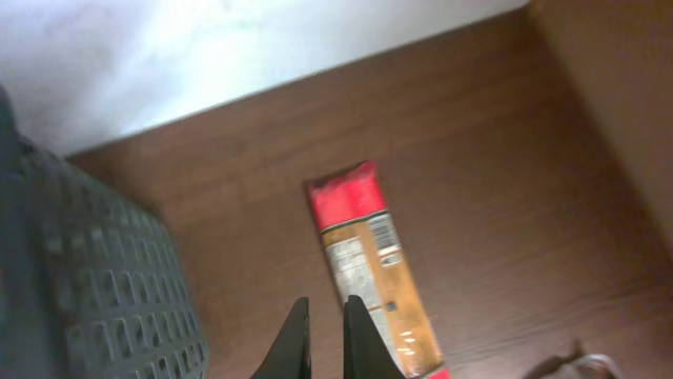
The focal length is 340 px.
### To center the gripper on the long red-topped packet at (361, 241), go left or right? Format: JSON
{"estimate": "right"}

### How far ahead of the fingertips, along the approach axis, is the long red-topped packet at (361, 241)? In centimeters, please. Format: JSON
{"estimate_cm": 26.4}

